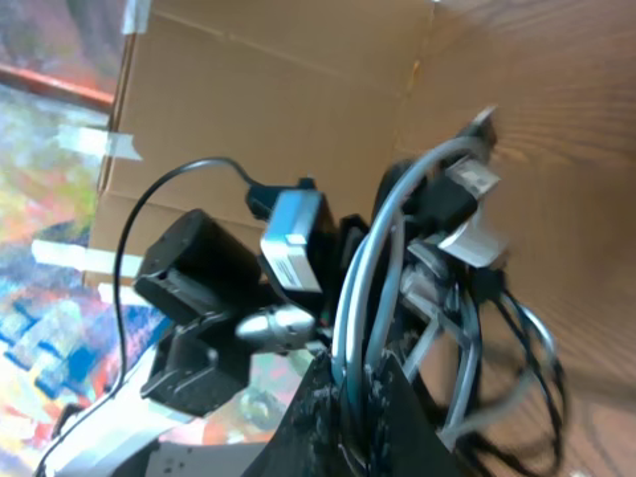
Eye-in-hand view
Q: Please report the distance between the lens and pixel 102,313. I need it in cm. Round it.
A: 100 cm
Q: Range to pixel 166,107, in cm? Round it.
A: 93 cm
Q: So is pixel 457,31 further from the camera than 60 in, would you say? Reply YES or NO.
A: NO
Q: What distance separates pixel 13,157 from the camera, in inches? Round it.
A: 36 in
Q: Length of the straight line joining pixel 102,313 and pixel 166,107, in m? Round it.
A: 0.48 m
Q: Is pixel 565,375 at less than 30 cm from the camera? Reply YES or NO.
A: NO
